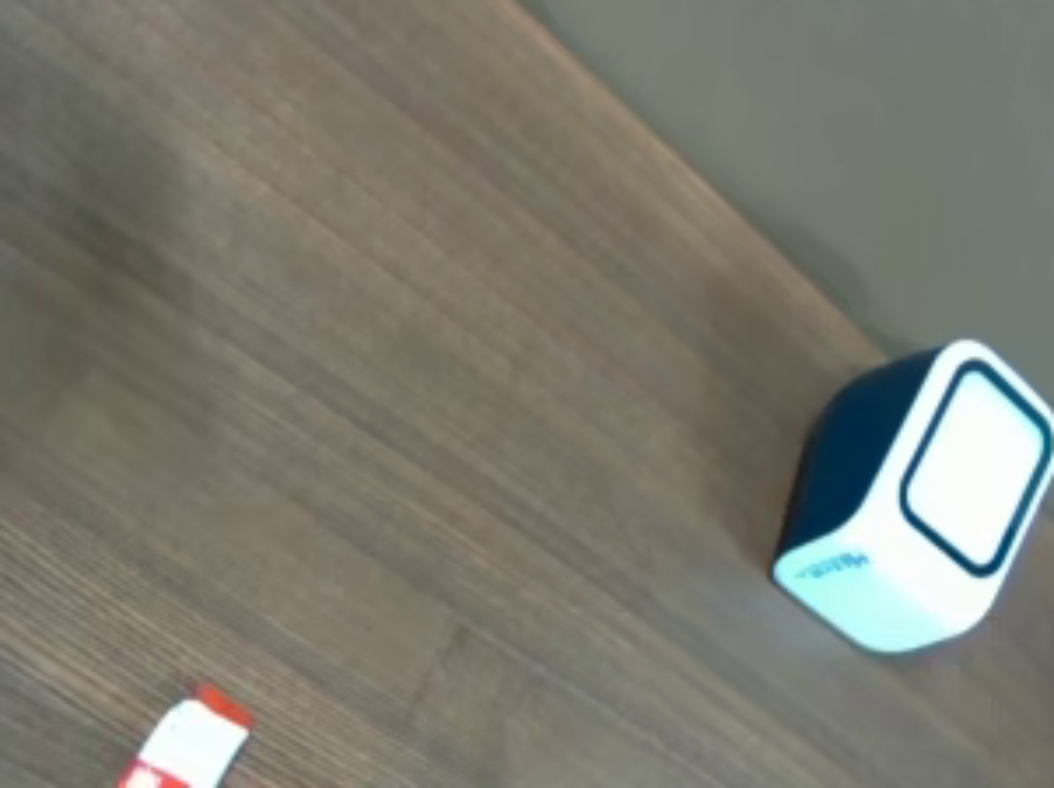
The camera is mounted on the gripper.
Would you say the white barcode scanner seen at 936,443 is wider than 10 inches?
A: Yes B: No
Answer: B: No
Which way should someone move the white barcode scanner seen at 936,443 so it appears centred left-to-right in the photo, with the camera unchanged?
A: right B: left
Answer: B: left
